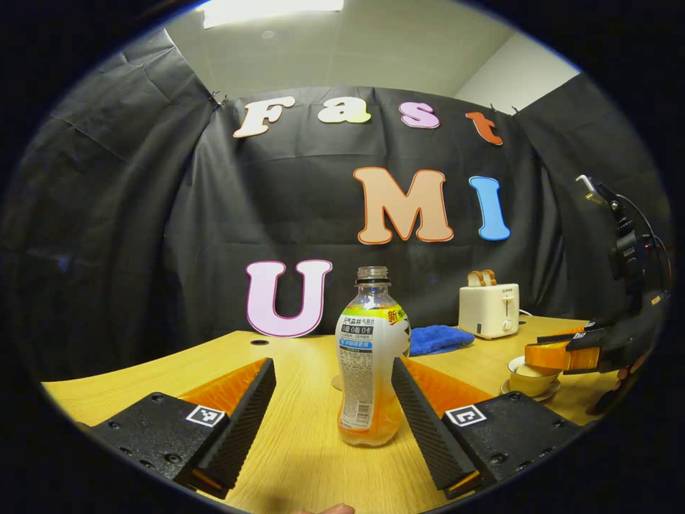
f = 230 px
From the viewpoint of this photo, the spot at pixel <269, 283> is 717 millimeters away.
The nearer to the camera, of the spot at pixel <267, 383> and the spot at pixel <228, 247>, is the spot at pixel <267, 383>.
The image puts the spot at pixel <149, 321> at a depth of 553 millimeters.
